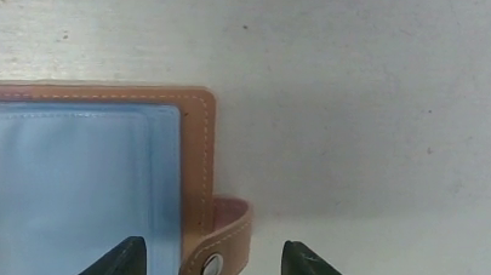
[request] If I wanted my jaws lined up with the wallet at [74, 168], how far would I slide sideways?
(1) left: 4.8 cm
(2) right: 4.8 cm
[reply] 1
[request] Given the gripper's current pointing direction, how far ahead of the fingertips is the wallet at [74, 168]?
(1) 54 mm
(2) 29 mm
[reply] 2
